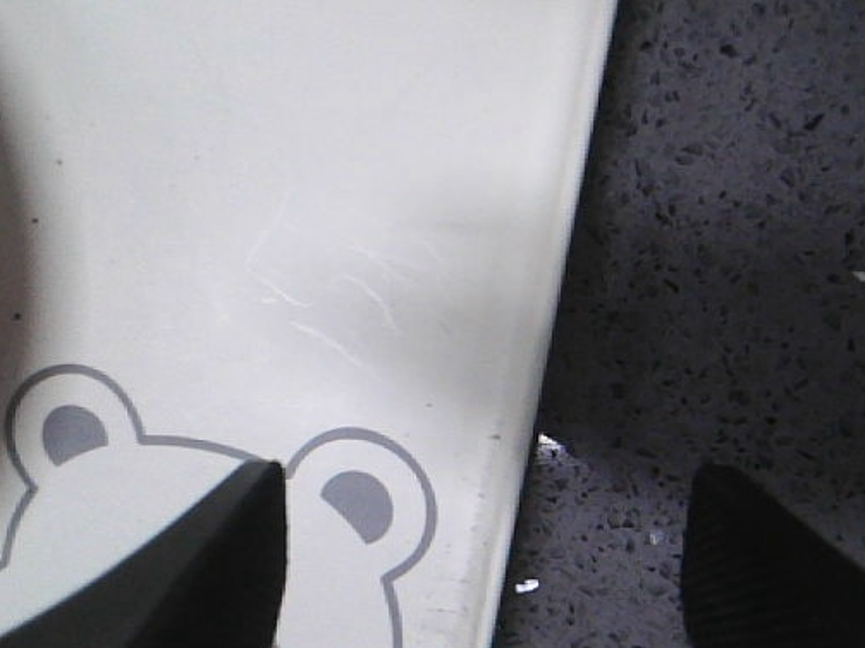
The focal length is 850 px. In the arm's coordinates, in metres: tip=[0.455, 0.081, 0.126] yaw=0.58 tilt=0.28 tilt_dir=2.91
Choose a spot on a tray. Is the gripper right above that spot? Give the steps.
Tray: at (339, 186)
Spot straight below the gripper: (543, 411)
Error right in the image: about -0.043 m
Error up in the image: about 0.045 m
Image right, in the arm's axes = (cos(yaw), sin(yaw)) = (cos(0.58), sin(0.58)) = (0.836, 0.548)
Image up, in the arm's axes = (-sin(yaw), cos(yaw)) = (-0.548, 0.836)
Move = error right * image right + error up * image up = -0.043 * (0.836, 0.548) + 0.045 * (-0.548, 0.836) = (-0.061, 0.014) m
Goal = tip + move = (0.455, 0.081) + (-0.061, 0.014) = (0.394, 0.095) m
Length of the move = sqrt((-0.061)^2 + 0.014^2) = 0.063 m
Lined up (within 0.02 m)? 0.063 >= 0.02, so no
